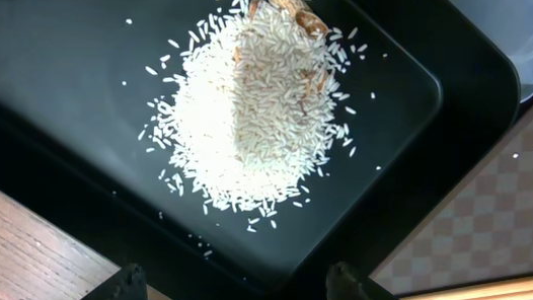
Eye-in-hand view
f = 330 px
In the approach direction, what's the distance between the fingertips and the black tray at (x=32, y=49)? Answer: 11.5 centimeters.
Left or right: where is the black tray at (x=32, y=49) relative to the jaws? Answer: Left.
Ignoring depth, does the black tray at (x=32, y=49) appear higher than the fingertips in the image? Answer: Yes.
